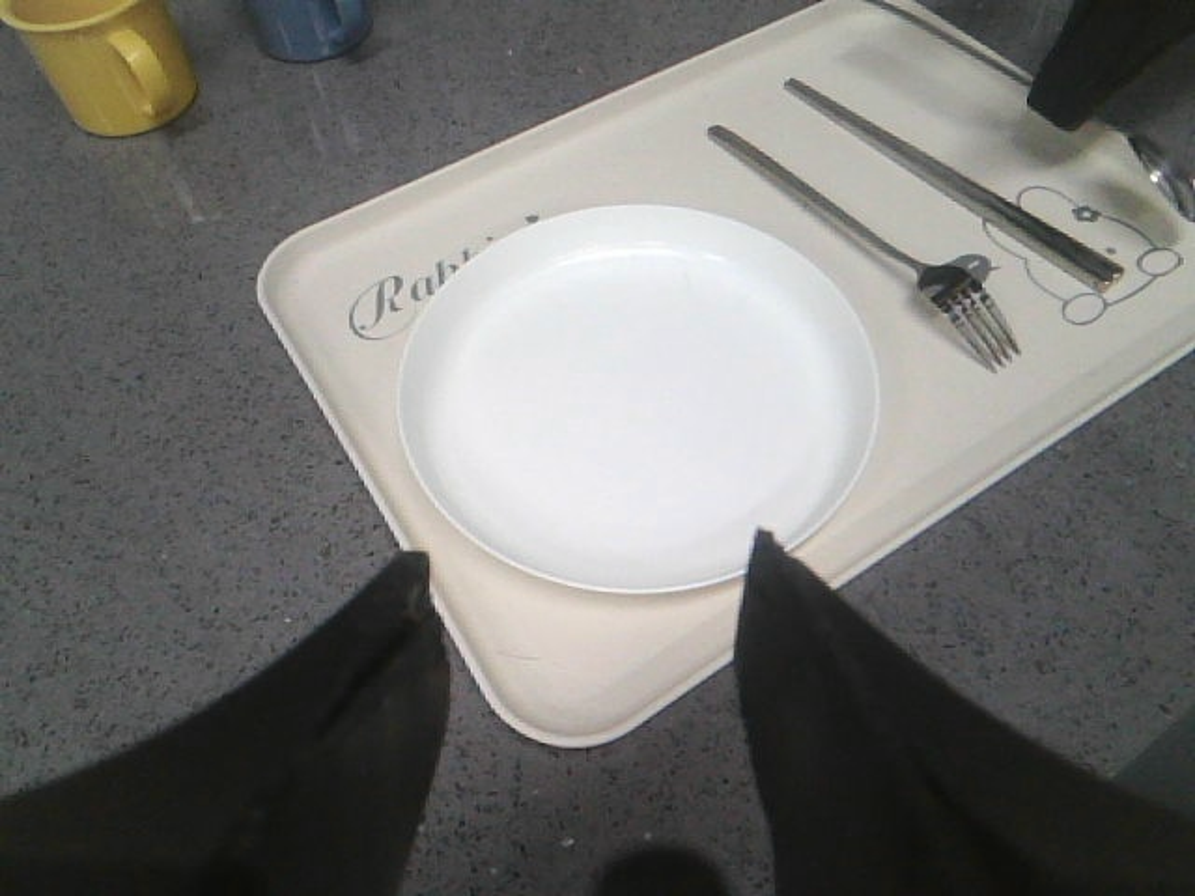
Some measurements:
Operator: Does the white plate fit in 42cm of space side to side?
Robot: yes
Operator: Based on this photo, what's the distance between the white plate located at (637, 387) and the fork located at (953, 288)?
Robot: About 13.5cm, straight-line.
